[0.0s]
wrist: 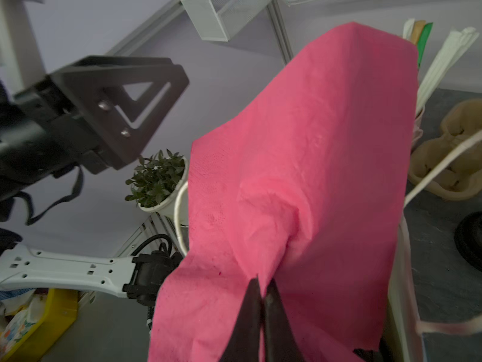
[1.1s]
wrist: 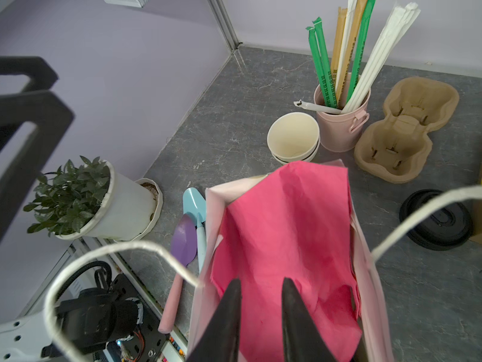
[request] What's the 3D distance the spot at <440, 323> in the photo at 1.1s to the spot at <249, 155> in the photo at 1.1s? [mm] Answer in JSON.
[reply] {"result_mm": 437}
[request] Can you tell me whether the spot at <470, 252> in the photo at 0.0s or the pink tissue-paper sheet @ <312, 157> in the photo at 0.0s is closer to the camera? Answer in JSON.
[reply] {"result": "pink tissue-paper sheet @ <312, 157> in the photo at 0.0s"}
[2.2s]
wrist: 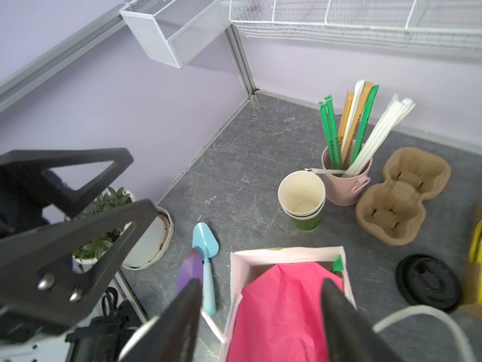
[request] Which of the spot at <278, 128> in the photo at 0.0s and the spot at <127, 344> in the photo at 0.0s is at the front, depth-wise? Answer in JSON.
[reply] {"result": "spot at <278, 128> in the photo at 0.0s"}
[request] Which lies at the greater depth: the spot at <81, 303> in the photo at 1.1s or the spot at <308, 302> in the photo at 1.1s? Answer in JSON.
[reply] {"result": "spot at <81, 303> in the photo at 1.1s"}
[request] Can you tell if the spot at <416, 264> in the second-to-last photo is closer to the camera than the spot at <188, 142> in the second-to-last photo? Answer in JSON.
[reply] {"result": true}
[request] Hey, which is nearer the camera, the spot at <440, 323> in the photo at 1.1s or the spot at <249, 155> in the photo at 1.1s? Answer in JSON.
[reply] {"result": "spot at <440, 323> in the photo at 1.1s"}
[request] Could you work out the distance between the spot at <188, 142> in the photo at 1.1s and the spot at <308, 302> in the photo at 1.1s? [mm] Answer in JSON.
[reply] {"result_mm": 529}
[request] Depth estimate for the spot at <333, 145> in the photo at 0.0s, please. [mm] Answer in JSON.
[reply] {"result_mm": 79}
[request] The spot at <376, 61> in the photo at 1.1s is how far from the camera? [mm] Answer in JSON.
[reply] {"result_mm": 290}
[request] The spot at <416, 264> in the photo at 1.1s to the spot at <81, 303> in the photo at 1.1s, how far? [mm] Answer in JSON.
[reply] {"result_mm": 538}
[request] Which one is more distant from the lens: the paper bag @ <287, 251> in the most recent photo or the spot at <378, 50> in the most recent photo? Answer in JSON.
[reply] {"result": "spot at <378, 50> in the most recent photo"}
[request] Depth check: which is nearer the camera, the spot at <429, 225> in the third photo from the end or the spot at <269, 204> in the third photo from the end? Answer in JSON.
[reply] {"result": "spot at <269, 204> in the third photo from the end"}
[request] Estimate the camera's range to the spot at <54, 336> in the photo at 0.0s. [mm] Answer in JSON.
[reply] {"result_mm": 631}
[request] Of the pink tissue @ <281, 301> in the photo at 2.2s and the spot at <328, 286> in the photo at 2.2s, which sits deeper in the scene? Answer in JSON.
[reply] {"result": "pink tissue @ <281, 301> in the photo at 2.2s"}
